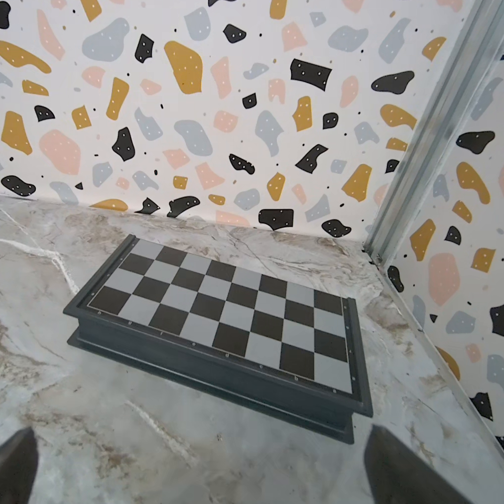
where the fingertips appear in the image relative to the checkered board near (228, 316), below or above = below
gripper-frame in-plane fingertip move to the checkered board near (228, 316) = right by 2.0 centimeters / down by 8.8 centimeters
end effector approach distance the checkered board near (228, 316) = 18.1 centimeters
